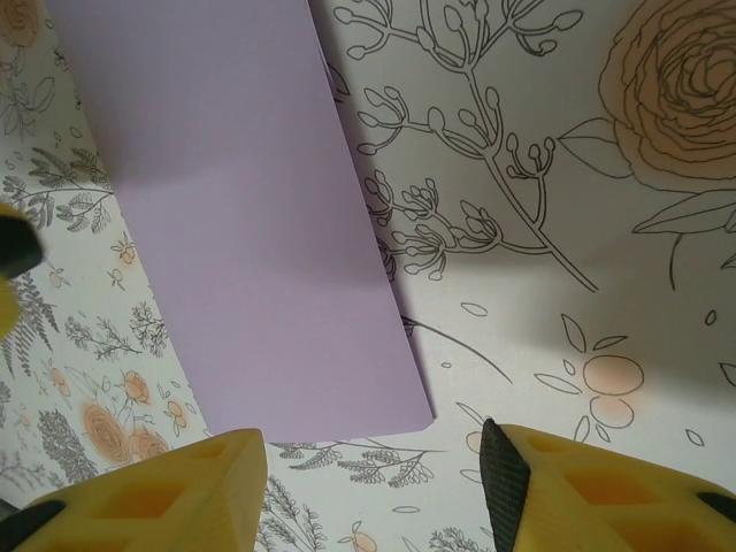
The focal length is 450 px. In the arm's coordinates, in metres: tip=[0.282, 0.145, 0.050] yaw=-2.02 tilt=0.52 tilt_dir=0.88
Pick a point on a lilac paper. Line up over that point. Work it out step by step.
Lilac paper: at (205, 94)
Where the gripper would land: (443, 362)
Gap right in the picture ≈ -0.078 m
Gap up in the picture ≈ 0.074 m
Picture right, in the arm's axes = (cos(yaw), sin(yaw)) = (cos(-2.02), sin(-2.02)) = (-0.434, -0.901)
Picture up, in the arm's axes = (-sin(yaw), cos(yaw)) = (0.901, -0.434)
Move = gap right × picture right + gap up × picture up = -0.078 × (-0.434, -0.901) + 0.074 × (0.901, -0.434) = (0.101, 0.038) m
New position = tip + move = (0.282, 0.145) + (0.101, 0.038) = (0.383, 0.183) m
Length of the move = √(0.101² + 0.038²) = 0.108 m
Lined up before the move (within 0.02 m)? 0.108 ≥ 0.02, so no
